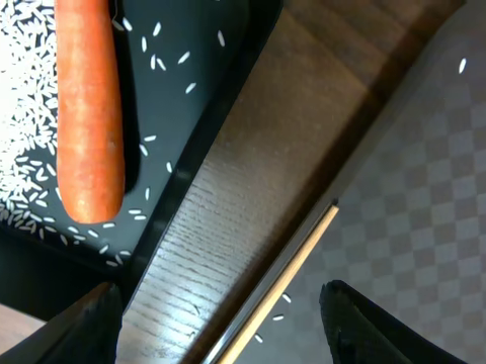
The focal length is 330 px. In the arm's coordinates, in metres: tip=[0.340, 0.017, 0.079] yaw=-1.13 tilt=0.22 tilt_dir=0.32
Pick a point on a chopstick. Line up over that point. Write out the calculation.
Chopstick: pixel (265, 304)
Going straight down, the gripper lands at: (216, 205)
Offset right in the picture ≈ 0.029 m
Offset up in the picture ≈ -0.060 m
Picture right, in the arm's axes = (cos(yaw), sin(yaw)) = (cos(-1.13), sin(-1.13)) = (0.427, -0.904)
Picture up, in the arm's axes = (-sin(yaw), cos(yaw)) = (0.904, 0.427)
Move = offset right × picture right + offset up × picture up = 0.029 × (0.427, -0.904) + (-0.060) × (0.904, 0.427) = (-0.042, -0.052) m
Target = tip + move = (0.340, 0.017) + (-0.042, -0.052) = (0.298, -0.035) m
Distance to move = √((-0.042)² + (-0.052)²) = 0.067 m
Already lined up (within 0.02 m)? 0.067 ≥ 0.02, so no
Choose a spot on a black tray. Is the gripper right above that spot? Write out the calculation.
Black tray: pixel (31, 273)
Going straight down, the gripper lands at: (216, 205)
Offset right in the picture ≈ -0.095 m
Offset up in the picture ≈ -0.029 m
Picture right, in the arm's axes = (cos(yaw), sin(yaw)) = (cos(-1.13), sin(-1.13)) = (0.427, -0.904)
Picture up, in the arm's axes = (-sin(yaw), cos(yaw)) = (0.904, 0.427)
Move = offset right × picture right + offset up × picture up = -0.095 × (0.427, -0.904) + (-0.029) × (0.904, 0.427) = (-0.067, 0.073) m
Target = tip + move = (0.340, 0.017) + (-0.067, 0.073) = (0.273, 0.090) m
Distance to move = √((-0.067)² + 0.073²) = 0.099 m
Lined up (within 0.02 m)? 0.099 ≥ 0.02, so no
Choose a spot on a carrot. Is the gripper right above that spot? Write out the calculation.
Carrot: pixel (90, 120)
Going straight down, the gripper lands at: (216, 205)
Offset right in the picture ≈ -0.055 m
Offset up in the picture ≈ 0.048 m
Picture right, in the arm's axes = (cos(yaw), sin(yaw)) = (cos(-1.13), sin(-1.13)) = (0.427, -0.904)
Picture up, in the arm's axes = (-sin(yaw), cos(yaw)) = (0.904, 0.427)
Move = offset right × picture right + offset up × picture up = -0.055 × (0.427, -0.904) + 0.048 × (0.904, 0.427) = (0.020, 0.070) m
Target = tip + move = (0.340, 0.017) + (0.020, 0.070) = (0.360, 0.087) m
Distance to move = √(0.020² + 0.070²) = 0.073 m
Lined up (within 0.02 m)? 0.073 ≥ 0.02, so no
